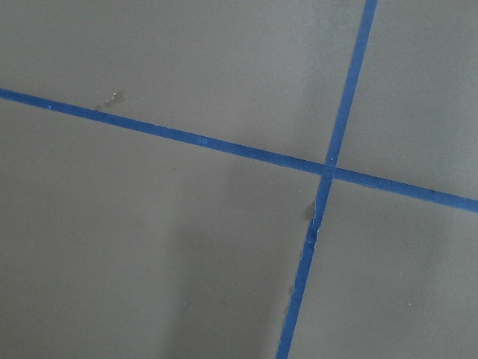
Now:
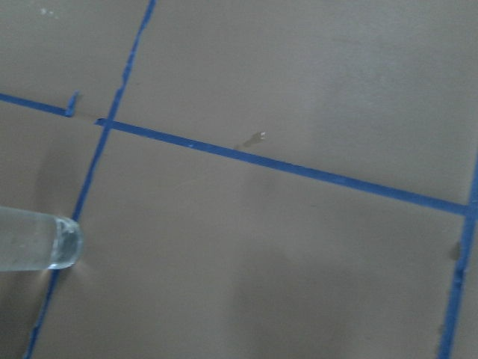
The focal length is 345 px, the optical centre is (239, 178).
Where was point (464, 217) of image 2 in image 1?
[320, 176]
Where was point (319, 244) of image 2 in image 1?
[179, 208]
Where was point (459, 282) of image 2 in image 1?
[312, 242]
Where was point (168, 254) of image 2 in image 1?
[27, 224]
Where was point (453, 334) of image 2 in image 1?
[304, 294]
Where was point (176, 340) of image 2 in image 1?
[37, 312]
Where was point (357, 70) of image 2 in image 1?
[223, 21]
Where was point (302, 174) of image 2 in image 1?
[163, 136]
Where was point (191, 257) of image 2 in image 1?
[51, 227]
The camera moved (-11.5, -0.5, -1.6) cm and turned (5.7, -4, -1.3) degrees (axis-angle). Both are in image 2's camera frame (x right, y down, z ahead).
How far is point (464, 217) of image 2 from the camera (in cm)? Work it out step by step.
Same point in image 1: (320, 176)
Lens distortion: small
Without the rotation = (320, 176) rotated by (-5.7, 4, 1.3) degrees = (346, 213)
Shift in x = 346 − 464 = -118 px
Pixels from centre = 346 − 239 = 107 px
Depth = (focal length × move right − pixels from centre × move ahead) ÷ shift = (345 × (-11.5) − 107 × (-1.6)) ÷ (-118) = (-3967.5 − (-171.2)) ÷ (-118) = -3796.3 ÷ (-118) = 32.2 cm
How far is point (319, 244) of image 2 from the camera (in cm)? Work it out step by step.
Same point in image 1: (179, 208)
Lens distortion: small
Without the rotation = (179, 208) rotated by (-5.7, 4, 1.3) degrees = (202, 241)
Shift in x = 202 − 319 = -117 px
Pixels from centre = 202 − 239 = -37 px
Depth = (focal length × move right − pixels from centre × move ahead) ÷ shift = (345 × (-11.5) − (-37) × (-1.6)) ÷ (-117) = (-3967.5 − 59.2) ÷ (-117) = -4026.7 ÷ (-117) = 34.4 cm
